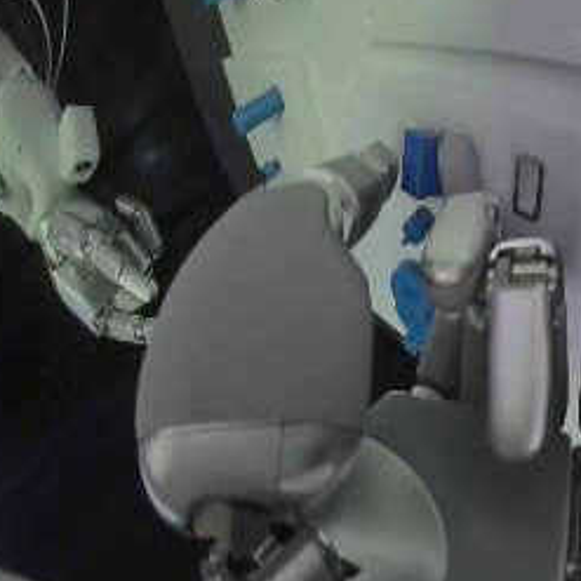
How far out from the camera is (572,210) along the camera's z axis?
7.9 cm

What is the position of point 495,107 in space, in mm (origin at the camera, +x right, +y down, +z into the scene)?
(71, -52, 87)

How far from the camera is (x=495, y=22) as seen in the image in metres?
0.068

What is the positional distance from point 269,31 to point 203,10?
0.179 meters

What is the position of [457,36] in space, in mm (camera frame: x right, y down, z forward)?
(54, -71, 83)

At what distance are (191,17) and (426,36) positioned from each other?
1.314 feet

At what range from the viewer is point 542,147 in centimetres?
7.8

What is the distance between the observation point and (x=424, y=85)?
112 millimetres

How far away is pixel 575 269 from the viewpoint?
3.55 inches

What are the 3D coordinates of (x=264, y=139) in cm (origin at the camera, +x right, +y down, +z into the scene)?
(-2.9, -11.3, 29.3)

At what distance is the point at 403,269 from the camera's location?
0.207 metres

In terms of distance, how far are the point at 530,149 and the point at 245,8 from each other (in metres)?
0.236

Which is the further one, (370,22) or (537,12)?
(370,22)

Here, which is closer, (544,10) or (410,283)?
(544,10)

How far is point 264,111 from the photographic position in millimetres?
216

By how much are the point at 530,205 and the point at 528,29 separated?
5.6 centimetres

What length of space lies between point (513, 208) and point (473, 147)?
0.027 meters

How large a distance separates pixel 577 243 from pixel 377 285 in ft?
0.641

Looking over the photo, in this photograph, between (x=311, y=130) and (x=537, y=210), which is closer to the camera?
(x=537, y=210)

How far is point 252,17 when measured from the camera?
0.216 m

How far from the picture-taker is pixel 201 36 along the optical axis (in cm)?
36.6

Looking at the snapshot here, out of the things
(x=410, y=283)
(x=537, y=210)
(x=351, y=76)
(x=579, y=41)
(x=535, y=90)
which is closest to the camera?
(x=579, y=41)

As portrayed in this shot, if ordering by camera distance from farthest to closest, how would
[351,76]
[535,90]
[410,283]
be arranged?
[410,283] → [351,76] → [535,90]
